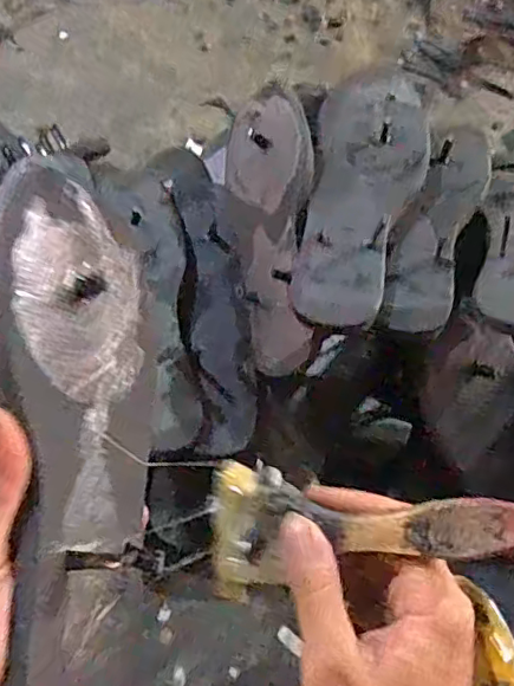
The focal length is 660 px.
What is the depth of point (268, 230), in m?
0.53
